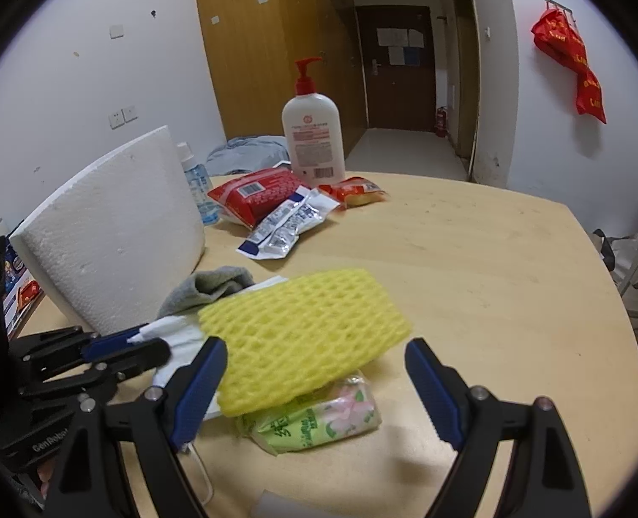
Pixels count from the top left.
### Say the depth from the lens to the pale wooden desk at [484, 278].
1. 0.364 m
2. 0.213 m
2

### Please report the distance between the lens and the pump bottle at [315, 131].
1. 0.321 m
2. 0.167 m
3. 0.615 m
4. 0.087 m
1

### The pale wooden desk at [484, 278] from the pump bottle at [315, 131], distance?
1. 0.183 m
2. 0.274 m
2

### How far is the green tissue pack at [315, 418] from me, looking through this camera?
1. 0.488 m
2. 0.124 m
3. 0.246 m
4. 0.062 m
2

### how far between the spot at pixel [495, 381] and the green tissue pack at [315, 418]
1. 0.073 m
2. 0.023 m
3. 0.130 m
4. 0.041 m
3

